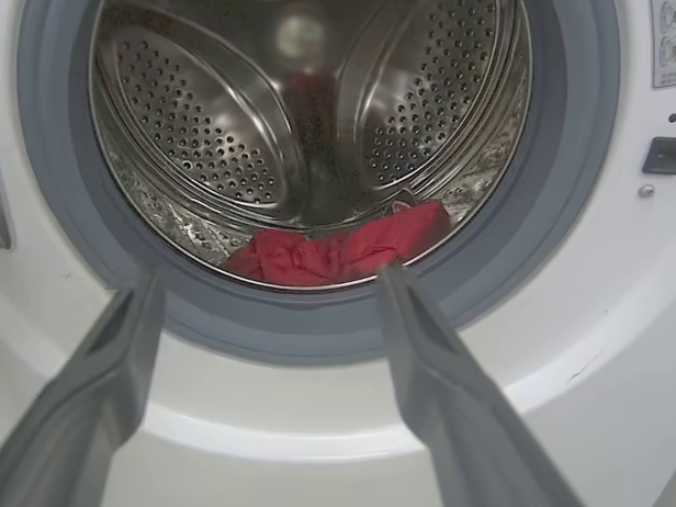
Q1. Which object lies further away from the lens, the spot at pixel (177,183) or the spot at pixel (606,283)?
A. the spot at pixel (177,183)
B. the spot at pixel (606,283)
A1. A.

Q2. camera to the spot at pixel (666,434) distance pls
A. 42.5 cm
B. 190.0 cm
C. 70.0 cm
D. 115.4 cm
A2. A.

Q3. What distance separates the spot at pixel (239,38) from the camera?
A. 62.5 cm
B. 135.4 cm
C. 636.0 cm
D. 293.4 cm
A3. A.

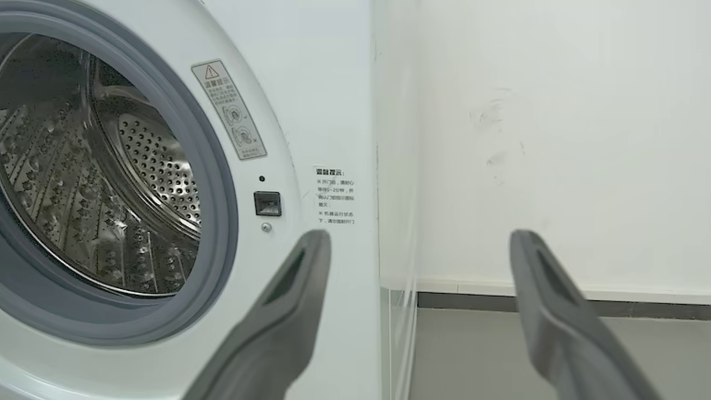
Q4. Which object lies further away from the lens, the spot at pixel (381,285) or the spot at pixel (565,204)?
A. the spot at pixel (565,204)
B. the spot at pixel (381,285)
A4. A.

Q5. camera to the spot at pixel (452,223) distance pls
A. 101.4 cm
B. 52.7 cm
C. 27.4 cm
A5. A.

Q6. What distance separates the spot at pixel (28,328) from the camera?
A. 28.3 cm
B. 8.3 cm
C. 15.3 cm
D. 52.3 cm
A6. D.

